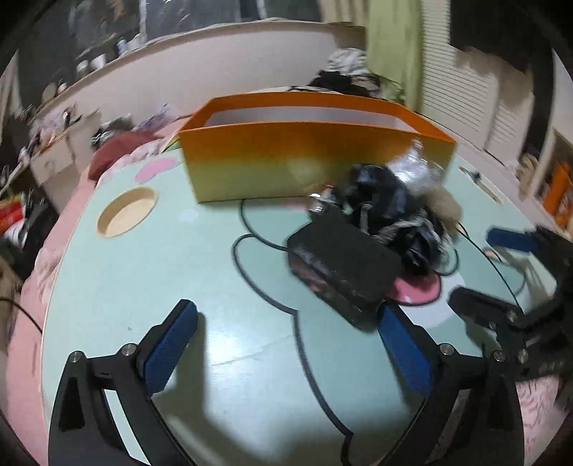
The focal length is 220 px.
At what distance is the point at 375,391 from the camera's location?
92 mm

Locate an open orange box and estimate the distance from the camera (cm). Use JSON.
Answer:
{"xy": [315, 158], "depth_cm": 17.0}

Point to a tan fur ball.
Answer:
[444,208]

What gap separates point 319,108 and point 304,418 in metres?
0.299

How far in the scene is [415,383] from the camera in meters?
0.065

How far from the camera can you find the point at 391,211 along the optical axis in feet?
0.440

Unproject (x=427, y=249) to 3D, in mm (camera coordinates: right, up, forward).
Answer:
(96, -4, 127)

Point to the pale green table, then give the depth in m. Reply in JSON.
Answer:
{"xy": [161, 272], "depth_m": 0.147}

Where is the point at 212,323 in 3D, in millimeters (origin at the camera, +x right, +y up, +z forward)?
(-43, -48, 123)

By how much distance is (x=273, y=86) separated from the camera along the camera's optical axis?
1.130 metres

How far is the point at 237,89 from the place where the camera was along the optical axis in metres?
1.114

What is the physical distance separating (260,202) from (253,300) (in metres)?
0.098

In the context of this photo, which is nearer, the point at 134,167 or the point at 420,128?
the point at 420,128

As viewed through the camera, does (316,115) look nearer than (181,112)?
Yes

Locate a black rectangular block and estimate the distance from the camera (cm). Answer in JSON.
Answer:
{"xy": [344, 265], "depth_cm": 11.6}

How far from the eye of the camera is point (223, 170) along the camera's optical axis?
17.5 cm

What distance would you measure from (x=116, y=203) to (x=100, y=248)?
0.071 meters

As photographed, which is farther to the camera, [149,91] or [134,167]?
[149,91]

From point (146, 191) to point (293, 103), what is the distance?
0.207 metres

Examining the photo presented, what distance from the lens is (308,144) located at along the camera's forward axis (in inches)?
6.28

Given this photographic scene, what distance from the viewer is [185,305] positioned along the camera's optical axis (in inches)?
4.26
